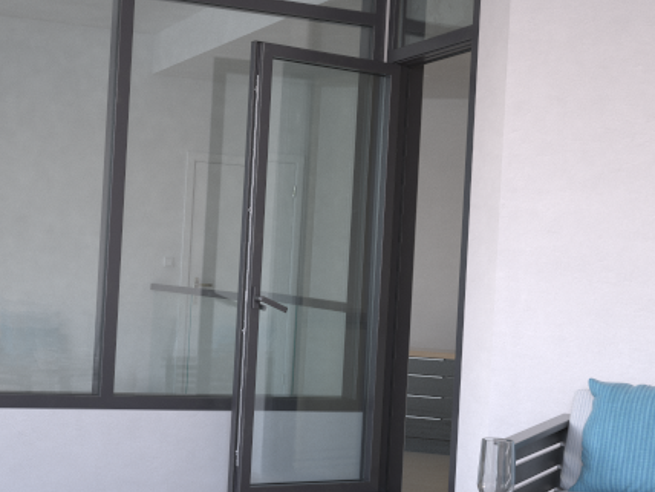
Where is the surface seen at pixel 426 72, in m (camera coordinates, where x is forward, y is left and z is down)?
(9.41, -0.68, -1.19)

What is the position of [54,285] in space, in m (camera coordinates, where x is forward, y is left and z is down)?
(5.95, 1.19, 0.18)

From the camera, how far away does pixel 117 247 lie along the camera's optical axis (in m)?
6.04

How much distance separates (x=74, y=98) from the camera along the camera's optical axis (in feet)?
19.7

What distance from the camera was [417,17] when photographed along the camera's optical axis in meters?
6.29

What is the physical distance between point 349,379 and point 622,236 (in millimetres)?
1611

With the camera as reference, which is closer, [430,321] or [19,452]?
[19,452]

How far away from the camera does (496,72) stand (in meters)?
5.52

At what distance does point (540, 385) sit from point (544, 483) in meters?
0.50

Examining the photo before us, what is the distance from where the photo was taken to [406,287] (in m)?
6.48

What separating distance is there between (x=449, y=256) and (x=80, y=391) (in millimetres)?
5023

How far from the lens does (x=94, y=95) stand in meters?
6.03

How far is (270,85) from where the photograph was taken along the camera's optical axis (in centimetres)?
599

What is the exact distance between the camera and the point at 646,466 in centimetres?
464

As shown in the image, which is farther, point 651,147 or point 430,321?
point 430,321

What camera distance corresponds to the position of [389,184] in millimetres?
6339

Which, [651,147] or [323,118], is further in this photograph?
[323,118]

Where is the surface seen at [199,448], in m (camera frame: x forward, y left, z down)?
(6.14, 0.58, 0.92)

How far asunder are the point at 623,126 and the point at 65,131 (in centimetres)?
241

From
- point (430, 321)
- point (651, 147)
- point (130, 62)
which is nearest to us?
point (651, 147)

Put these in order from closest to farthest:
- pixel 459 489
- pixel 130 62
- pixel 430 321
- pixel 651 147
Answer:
pixel 651 147, pixel 459 489, pixel 130 62, pixel 430 321

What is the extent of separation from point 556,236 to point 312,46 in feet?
5.64

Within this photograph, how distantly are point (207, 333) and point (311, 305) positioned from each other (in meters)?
0.50
